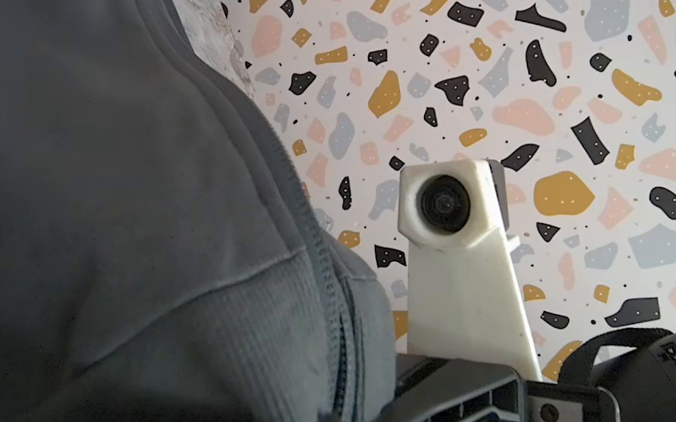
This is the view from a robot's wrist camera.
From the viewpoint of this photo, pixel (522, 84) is 66 centimetres away.
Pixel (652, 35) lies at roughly 63 centimetres from the camera.
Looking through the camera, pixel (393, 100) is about 69 centimetres away.
